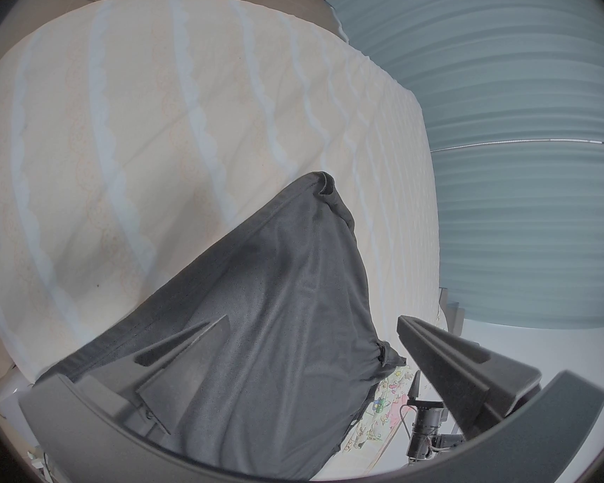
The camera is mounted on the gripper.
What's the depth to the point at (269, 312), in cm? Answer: approx. 17.7 centimetres
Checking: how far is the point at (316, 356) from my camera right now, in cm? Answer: approx. 22.8 centimetres
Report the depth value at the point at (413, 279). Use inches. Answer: approx. 22.3 inches
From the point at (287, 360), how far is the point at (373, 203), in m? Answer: approx. 0.289 metres
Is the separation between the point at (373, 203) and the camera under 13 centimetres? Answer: nope
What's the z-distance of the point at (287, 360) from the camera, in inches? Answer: approx. 7.6 inches
